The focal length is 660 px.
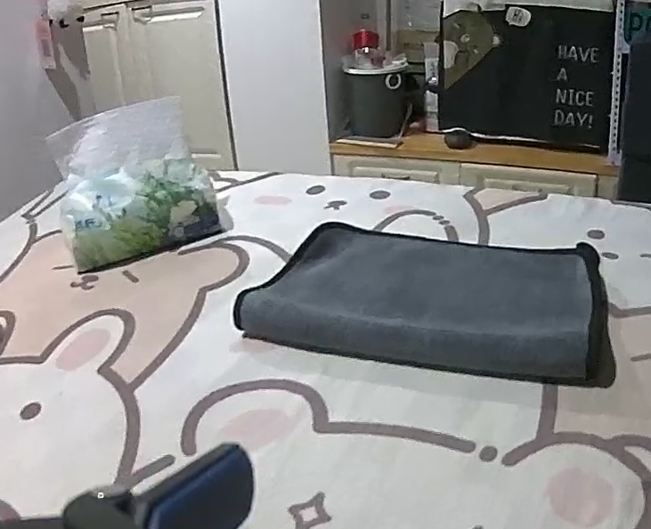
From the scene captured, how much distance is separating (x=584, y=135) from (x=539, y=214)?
161.2cm

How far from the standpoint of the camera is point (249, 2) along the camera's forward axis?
2317 mm

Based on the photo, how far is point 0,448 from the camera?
47.0 cm

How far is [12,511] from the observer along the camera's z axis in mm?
411

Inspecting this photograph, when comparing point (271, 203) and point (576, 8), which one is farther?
point (576, 8)

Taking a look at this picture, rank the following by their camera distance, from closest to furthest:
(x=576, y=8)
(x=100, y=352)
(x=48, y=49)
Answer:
1. (x=100, y=352)
2. (x=48, y=49)
3. (x=576, y=8)

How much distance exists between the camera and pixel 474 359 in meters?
0.480

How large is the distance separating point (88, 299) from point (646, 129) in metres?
1.064

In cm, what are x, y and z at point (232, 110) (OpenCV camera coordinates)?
(-38.0, -60.3, 257.3)

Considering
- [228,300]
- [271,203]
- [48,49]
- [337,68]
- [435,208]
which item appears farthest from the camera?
[337,68]

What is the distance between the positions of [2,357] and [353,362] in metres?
0.344

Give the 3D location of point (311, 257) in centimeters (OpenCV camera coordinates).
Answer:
(-1.4, -0.7, 64.7)

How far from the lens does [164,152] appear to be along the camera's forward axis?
28.43 inches

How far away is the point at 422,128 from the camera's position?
2.461 meters

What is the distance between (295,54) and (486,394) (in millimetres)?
2087

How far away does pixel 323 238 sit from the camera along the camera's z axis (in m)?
0.666

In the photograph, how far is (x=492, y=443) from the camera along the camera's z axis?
419 millimetres

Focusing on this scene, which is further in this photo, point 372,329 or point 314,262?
point 314,262

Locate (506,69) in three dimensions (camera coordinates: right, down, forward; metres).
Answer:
(0.599, -0.677, 2.153)

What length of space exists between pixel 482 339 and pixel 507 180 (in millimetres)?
1860

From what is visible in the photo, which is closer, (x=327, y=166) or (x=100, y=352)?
(x=100, y=352)

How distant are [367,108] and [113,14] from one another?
1.195 metres

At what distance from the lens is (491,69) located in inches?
85.69
